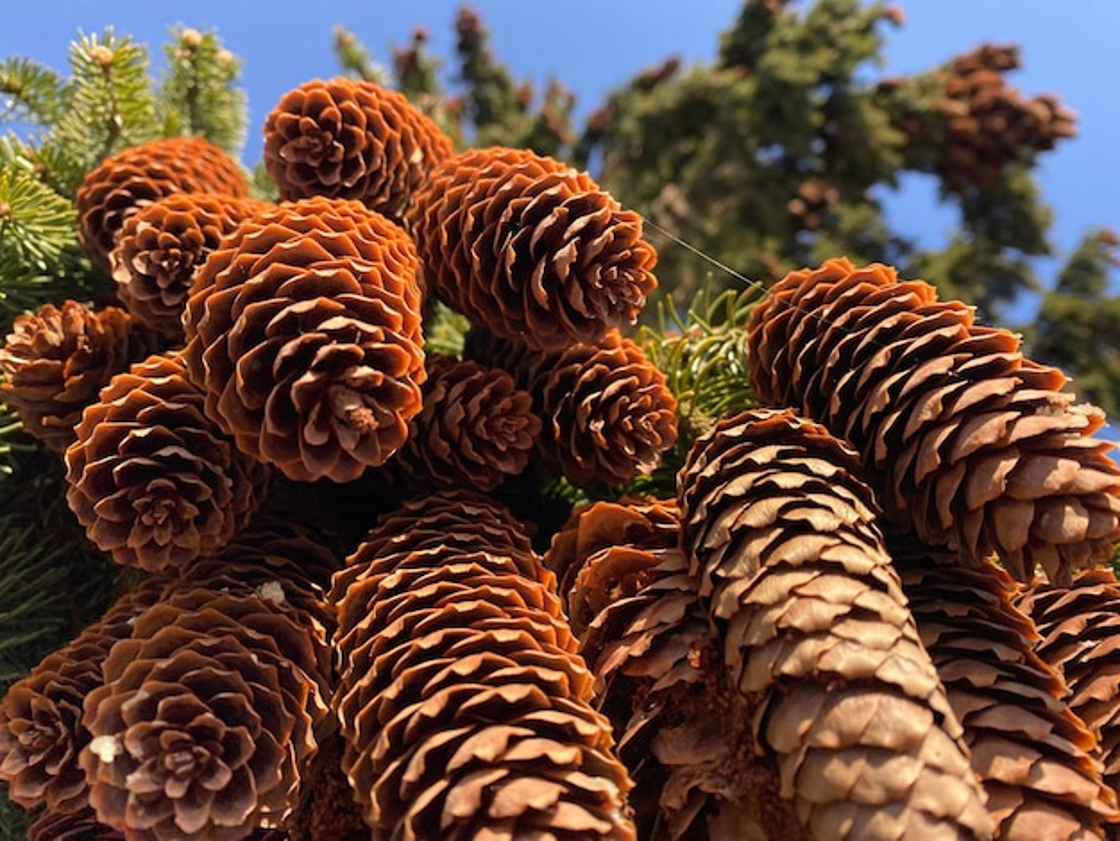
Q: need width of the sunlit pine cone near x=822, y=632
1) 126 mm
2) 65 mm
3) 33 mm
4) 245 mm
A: 3)
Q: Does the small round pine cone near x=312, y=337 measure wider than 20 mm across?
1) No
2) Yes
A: 2)
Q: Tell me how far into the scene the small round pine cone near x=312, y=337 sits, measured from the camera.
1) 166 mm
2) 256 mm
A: 2)
